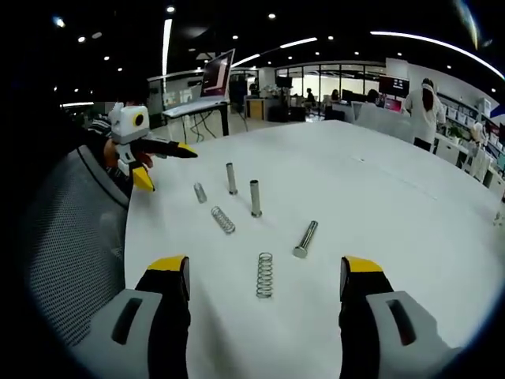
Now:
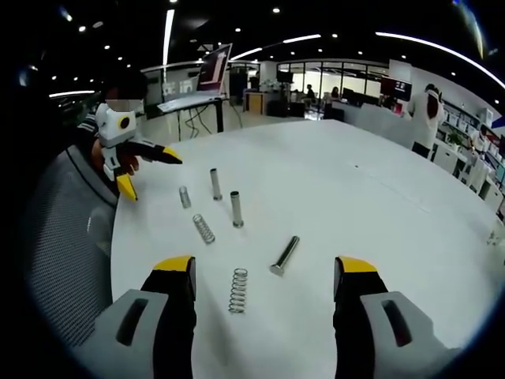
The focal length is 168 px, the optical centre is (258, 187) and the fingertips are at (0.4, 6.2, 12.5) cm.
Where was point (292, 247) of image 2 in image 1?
[311, 231]
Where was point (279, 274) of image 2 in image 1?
[302, 256]
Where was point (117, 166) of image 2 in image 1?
[132, 160]
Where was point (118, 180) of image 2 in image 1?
[134, 172]
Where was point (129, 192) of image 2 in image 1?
[147, 183]
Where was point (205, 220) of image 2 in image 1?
[224, 212]
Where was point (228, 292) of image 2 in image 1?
[254, 277]
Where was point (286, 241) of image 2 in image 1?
[306, 225]
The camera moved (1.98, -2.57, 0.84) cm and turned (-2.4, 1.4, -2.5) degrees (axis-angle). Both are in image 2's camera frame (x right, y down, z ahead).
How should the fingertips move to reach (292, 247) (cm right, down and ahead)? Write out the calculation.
Match in image 1: (311, 231)
Lens distortion: small
With the camera's turn undone = (311, 231) rotated by (2.4, -1.4, 2.5) degrees = (304, 225)
Disparity in y = 225 − 247 = -22 px
Pixels from centre = 225 − 187 = 38 px
Depth = (focal length × move down − pixels from centre × move ahead) ÷ disparity = (168 × (-2.57) − 38 × 0.84) ÷ (-22) = (-431.76 − 31.92) ÷ (-22) = -463.68 ÷ (-22) = 21.1 cm
Right of the camera ≈ 4.5 cm
Down from the camera ≈ 7.9 cm
Offset = (right, down, depth) − fingertips = (4.5, 7.9, 21.1) − (0.4, 6.2, 12.5) = (4.1, 1.7, 8.6) cm
Is that point where the fingertips would close? no
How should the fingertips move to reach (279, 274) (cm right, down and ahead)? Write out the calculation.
Match in image 1: (302, 256)
Lens distortion: too large to triangulate
Estimated depth ≈ 17.7 cm
Right of the camera ≈ 2.5 cm
Down from the camera ≈ 10.1 cm
Offset = (right, down, depth) − fingertips = (2.5, 10.1, 17.7) − (0.4, 6.2, 12.5) = (2.1, 3.9, 5.2) cm
Is that point where the fingertips would close? no
